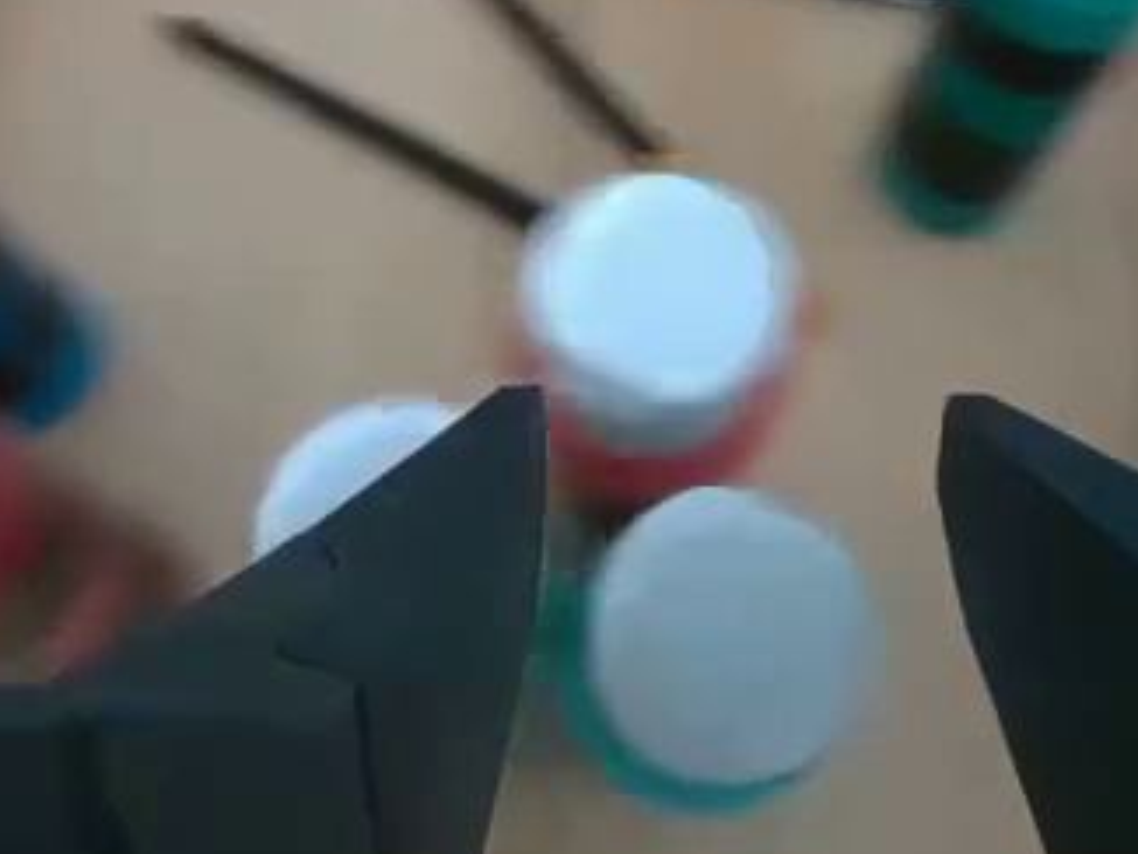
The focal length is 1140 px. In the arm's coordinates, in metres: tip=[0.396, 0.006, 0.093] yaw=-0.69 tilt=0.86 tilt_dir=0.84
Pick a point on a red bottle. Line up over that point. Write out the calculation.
Red bottle: at (660, 341)
Going straight down, the gripper lands at: (762, 505)
Gap right in the image ≈ -0.010 m
Gap up in the image ≈ 0.017 m
Image right, in the arm's axes = (cos(yaw), sin(yaw)) = (cos(-0.69), sin(-0.69)) = (0.771, -0.637)
Image up, in the arm's axes = (-sin(yaw), cos(yaw)) = (0.637, 0.771)
Move = gap right × image right + gap up × image up = -0.010 × (0.771, -0.637) + 0.017 × (0.637, 0.771) = (0.003, 0.019) m
Target = tip + move = (0.396, 0.006) + (0.003, 0.019) = (0.399, 0.025) m
Length of the move = √(0.003² + 0.019²) = 0.019 m
Lined up before the move (within 0.02 m)? 0.019 < 0.02, so yes
